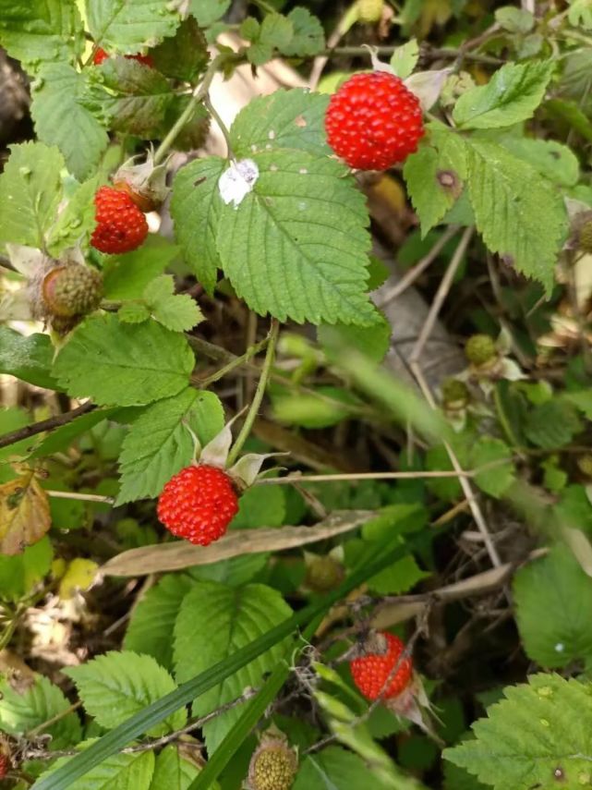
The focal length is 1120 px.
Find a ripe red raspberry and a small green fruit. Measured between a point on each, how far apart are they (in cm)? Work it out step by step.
Ripe red raspberry: pixel (373, 121), depth ≈ 21.5 cm
Small green fruit: pixel (72, 290), depth ≈ 23.2 cm
Offset across the image ≈ 6.9 cm
Depth offset = 23.2 − 21.5 = 1.7 cm
Distance = √(offset across the image² + depth offset²) = √(6.9² + 1.7²) = 7.1 cm
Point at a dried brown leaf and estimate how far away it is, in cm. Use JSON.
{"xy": [230, 545], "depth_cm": 29.5}
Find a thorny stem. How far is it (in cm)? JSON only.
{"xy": [257, 394], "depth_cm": 24.9}
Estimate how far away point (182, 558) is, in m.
0.294
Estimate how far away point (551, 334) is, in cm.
33.8
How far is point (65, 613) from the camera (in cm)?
33.2
